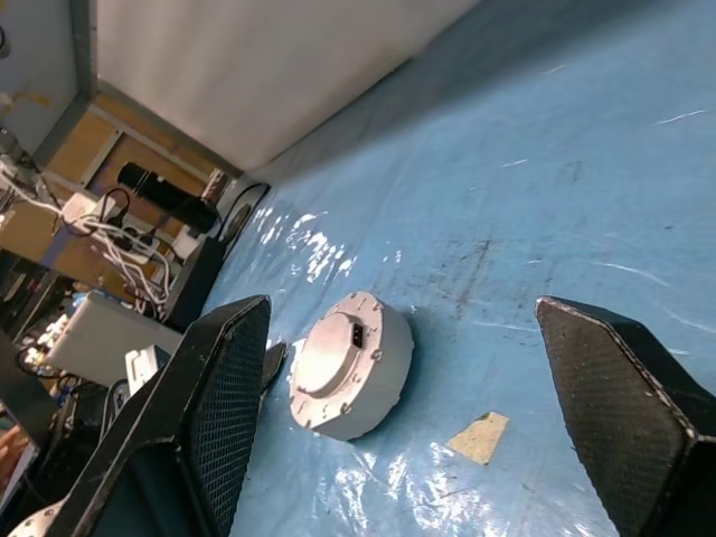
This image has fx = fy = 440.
Q: Quick one: depth of the spot at pixel <344, 294>? Measure in millimeters.
A: around 395 millimetres
Q: If I'm looking through this camera, how far away is the spot at pixel <490, 394>? Measure in millimeters.
A: around 218 millimetres
Q: Please tell me the depth of the disc at pixel <346, 364> as seen from the camera. Measure in millimeters.
A: around 256 millimetres
Q: How far do you reckon the spot at pixel <344, 294> is from the disc at pixel <346, 364>? Measure in millimeters.
A: around 143 millimetres
Q: Quick one: depth of the spot at pixel <389, 514>? Measure in millimeters.
A: around 227 millimetres
Q: Compare the depth of the spot at pixel <391, 313> and the spot at pixel <412, 177>; which is closer to the camera?
A: the spot at pixel <391, 313>
Q: Estimate depth: the spot at pixel <564, 189>. Measure in millimeters.
A: around 251 millimetres
